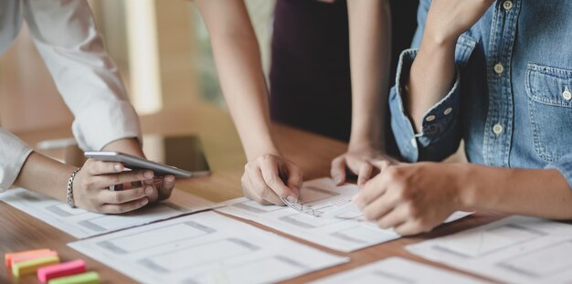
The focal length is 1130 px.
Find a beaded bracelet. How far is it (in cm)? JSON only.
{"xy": [71, 188], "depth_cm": 136.0}
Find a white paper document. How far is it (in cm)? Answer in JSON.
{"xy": [325, 226], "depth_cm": 127.6}
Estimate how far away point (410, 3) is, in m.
1.729
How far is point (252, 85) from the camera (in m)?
1.525
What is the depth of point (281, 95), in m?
1.939
